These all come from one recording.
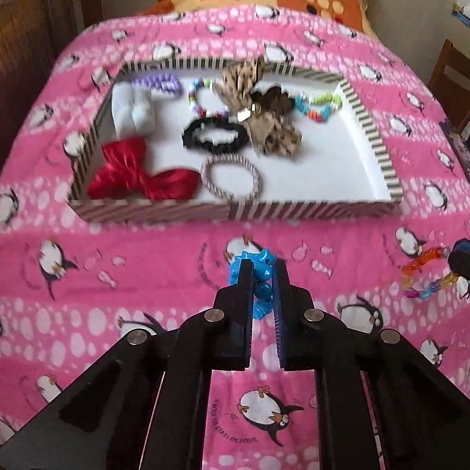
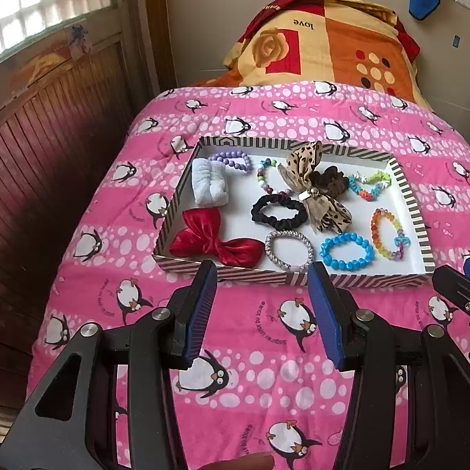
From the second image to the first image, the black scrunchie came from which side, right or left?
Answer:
right
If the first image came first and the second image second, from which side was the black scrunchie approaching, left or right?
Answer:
left
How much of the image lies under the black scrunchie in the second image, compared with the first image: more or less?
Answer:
less
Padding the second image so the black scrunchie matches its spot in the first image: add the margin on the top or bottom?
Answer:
bottom
